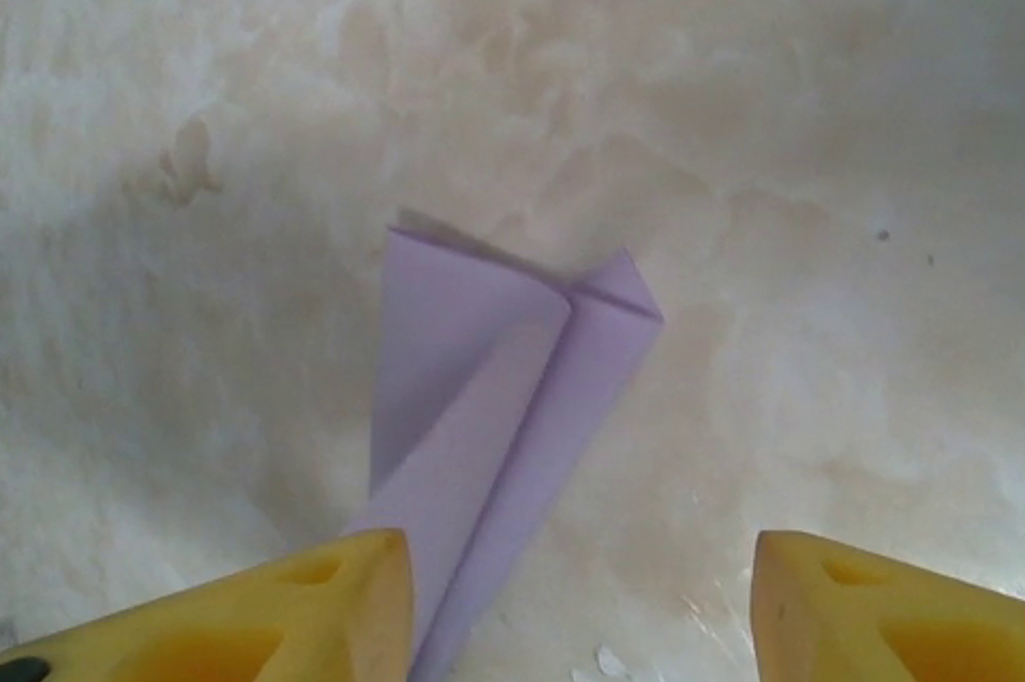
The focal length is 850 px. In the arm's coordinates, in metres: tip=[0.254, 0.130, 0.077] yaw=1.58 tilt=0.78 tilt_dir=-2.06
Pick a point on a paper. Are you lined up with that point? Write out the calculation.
Paper: at (503, 362)
Where the gripper would land, going straight down: (842, 426)
Gap right in the picture ~ -0.081 m
Gap up in the picture ~ 0.000 m
Picture right, in the arm's axes = (cos(yaw), sin(yaw)) = (cos(1.58), sin(1.58)) = (-0.009, 1.000)
Picture up, in the arm's axes = (-sin(yaw), cos(yaw)) = (-1.000, -0.009)
Move = gap right * picture right + gap up * picture up = -0.081 * (-0.009, 1.000) + 0.000 * (-1.000, -0.009) = (0.001, -0.081) m
Goal = tip + move = (0.254, 0.130) + (0.001, -0.081) = (0.255, 0.049) m
Length of the move = sqrt(0.001**2 + (-0.081)**2) = 0.081 m
Lined up (within 0.02 m)? 0.081 >= 0.02, so no
